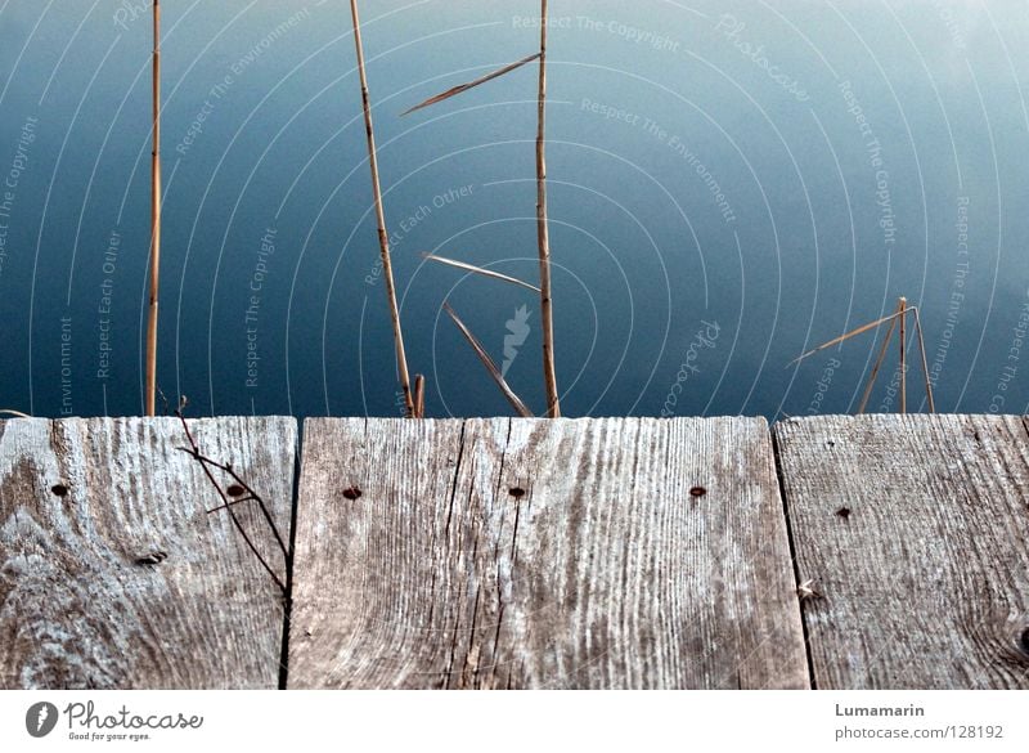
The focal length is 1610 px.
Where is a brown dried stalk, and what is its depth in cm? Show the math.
Pixel: (883, 353)
Opposite edges: (795, 358), (928, 362)
Apparent size = √((928 − 795)² + (362 − 358)²) = 133 px
Real size ≈ 8.4 cm
Depth = focal length × real size ÷ apparent size = 1610 × 8.4 ÷ 133 = 101.7 cm
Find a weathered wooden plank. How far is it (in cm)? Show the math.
Pixel: (540, 557)
Opposite edges: (297, 550), (791, 565)
Apparent size = √((791 − 297)² + (565 − 550)²) = 494 px
Real size ≈ 22.6 cm
Depth = focal length × real size ÷ apparent size = 1610 × 22.6 ÷ 494 = 73.7 cm
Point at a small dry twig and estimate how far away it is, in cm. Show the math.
Pixel: (234, 500)
Opposite edges: (178, 409), (286, 592)
Apparent size = √((286 − 178)² + (592 − 409)²) = 212 px
Real size ≈ 9.9 cm
Depth = focal length × real size ÷ apparent size = 1610 × 9.9 ÷ 212 = 75.2 cm
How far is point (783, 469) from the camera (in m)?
0.767
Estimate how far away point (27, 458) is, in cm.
76.5
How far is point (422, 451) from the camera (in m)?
0.769
